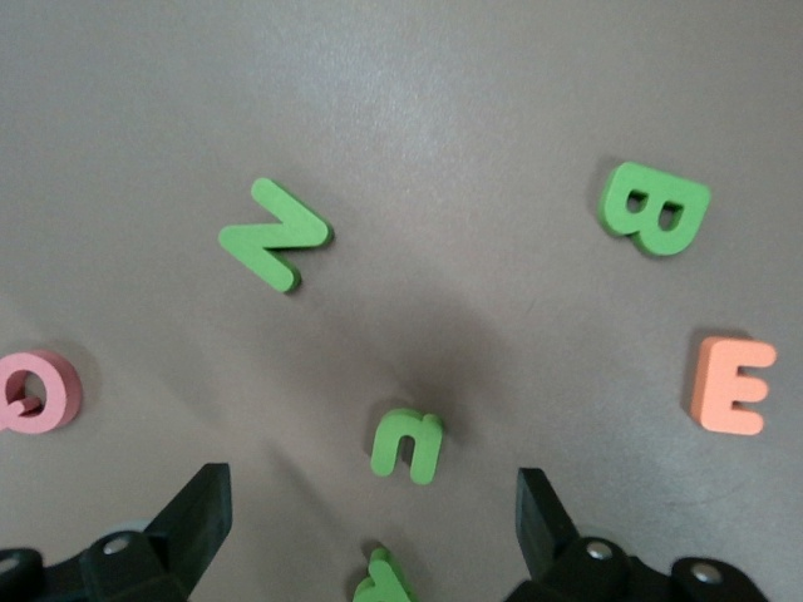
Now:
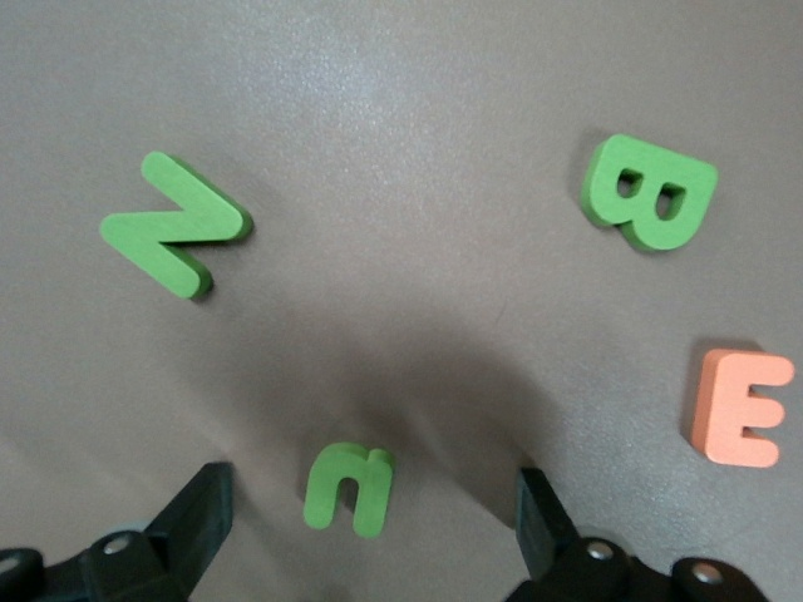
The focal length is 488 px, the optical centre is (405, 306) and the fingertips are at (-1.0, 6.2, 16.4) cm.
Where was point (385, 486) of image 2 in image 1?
[436, 442]
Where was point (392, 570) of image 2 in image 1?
[439, 513]
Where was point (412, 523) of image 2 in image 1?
[457, 474]
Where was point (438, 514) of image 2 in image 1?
[479, 467]
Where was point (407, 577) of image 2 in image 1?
[451, 520]
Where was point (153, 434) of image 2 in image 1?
[252, 400]
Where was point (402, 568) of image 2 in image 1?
[448, 512]
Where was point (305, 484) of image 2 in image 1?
[372, 441]
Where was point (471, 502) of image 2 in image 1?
[506, 458]
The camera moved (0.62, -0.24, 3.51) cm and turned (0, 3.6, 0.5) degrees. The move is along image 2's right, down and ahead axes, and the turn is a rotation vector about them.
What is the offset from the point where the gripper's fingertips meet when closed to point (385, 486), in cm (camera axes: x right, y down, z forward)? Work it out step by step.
Same point in image 1: (436, 442)
Lens distortion: small
Without the rotation = (436, 442) rotated by (0, -3.6, -0.5) degrees = (406, 442)
Shift in y = 442 - 486 = -44 px
Pixels from centre = 442 - 306 = 136 px
Depth = (focal length * move down - pixels from centre * move ahead) / shift = (488 * (-0.24) - 136 * 3.51) / (-44) = (-117.12 - 477.36) / (-44) = -594.48 / (-44) = 13.5 cm
Right of the camera = (x - centre x) * depth / focal length = (385 - 405) * 13.5 / 488 = -0.6 cm
Down from the camera = (y - centre y) * depth / focal length = (486 - 306) * 13.5 / 488 = 5.0 cm
Offset = (right, down, depth) - fingertips = (-0.6, 5.0, 13.5) - (-1.0, 6.2, 16.4) = (0.4, -1.2, -2.9) cm
Between the fingers? maybe
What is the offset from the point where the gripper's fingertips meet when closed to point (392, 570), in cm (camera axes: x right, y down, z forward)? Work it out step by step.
Same point in image 1: (439, 513)
Lens distortion: small
Without the rotation = (439, 513) rotated by (0, -3.6, -0.5) degrees = (410, 512)
Shift in y = 512 - 570 = -58 px
Pixels from centre = 512 - 306 = 206 px
Depth = (focal length * move down - pixels from centre * move ahead) / shift = (488 * (-0.24) - 206 * 3.51) / (-58) = (-117.12 - 723.06) / (-58) = -840.18 / (-58) = 14.5 cm
Right of the camera = (x - centre x) * depth / focal length = (392 - 405) * 14.5 / 488 = -0.4 cm
Down from the camera = (y - centre y) * depth / focal length = (570 - 306) * 14.5 / 488 = 7.8 cm
Offset = (right, down, depth) - fingertips = (-0.4, 7.8, 14.5) - (-1.0, 6.2, 16.4) = (0.6, 1.6, -1.9) cm
Between the fingers? maybe
